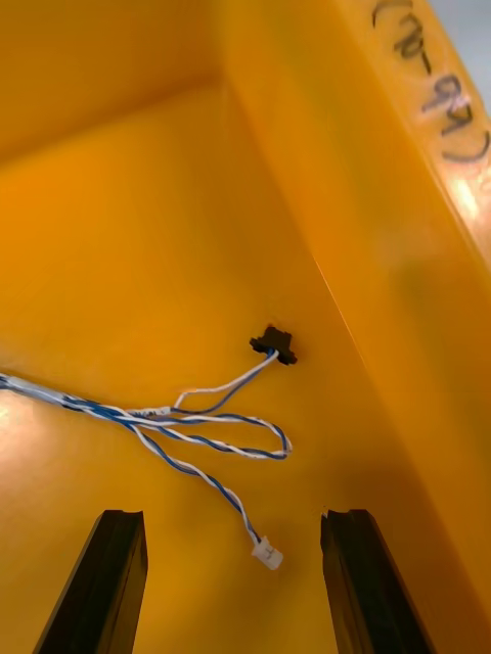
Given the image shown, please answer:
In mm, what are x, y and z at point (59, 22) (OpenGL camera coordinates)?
(-47, 82, -107)

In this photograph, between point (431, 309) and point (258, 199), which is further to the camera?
point (258, 199)

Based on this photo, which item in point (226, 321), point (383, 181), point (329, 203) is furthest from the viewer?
point (226, 321)

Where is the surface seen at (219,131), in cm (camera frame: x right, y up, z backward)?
(-0.6, 6.9, -14.1)

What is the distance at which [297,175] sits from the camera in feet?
0.405

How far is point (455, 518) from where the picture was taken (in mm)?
117

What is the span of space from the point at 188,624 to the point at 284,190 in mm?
140

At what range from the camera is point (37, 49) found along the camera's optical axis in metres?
0.111

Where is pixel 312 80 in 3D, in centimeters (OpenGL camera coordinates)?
(1.8, 5.9, -9.6)

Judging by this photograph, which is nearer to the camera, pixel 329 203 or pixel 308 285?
pixel 329 203

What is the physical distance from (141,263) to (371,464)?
3.90 inches

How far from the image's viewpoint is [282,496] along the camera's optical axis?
126 mm

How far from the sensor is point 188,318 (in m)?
0.132

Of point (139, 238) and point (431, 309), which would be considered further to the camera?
point (139, 238)

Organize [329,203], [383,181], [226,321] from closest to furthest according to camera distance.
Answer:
1. [383,181]
2. [329,203]
3. [226,321]

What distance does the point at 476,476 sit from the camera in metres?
0.097

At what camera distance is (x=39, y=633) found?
0.118 metres

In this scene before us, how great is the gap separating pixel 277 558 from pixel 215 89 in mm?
158

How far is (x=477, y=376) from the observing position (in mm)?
82

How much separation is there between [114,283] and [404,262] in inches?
3.50

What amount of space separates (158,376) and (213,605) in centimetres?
7.1

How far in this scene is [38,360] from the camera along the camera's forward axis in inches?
5.07

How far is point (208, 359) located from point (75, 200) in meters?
0.070
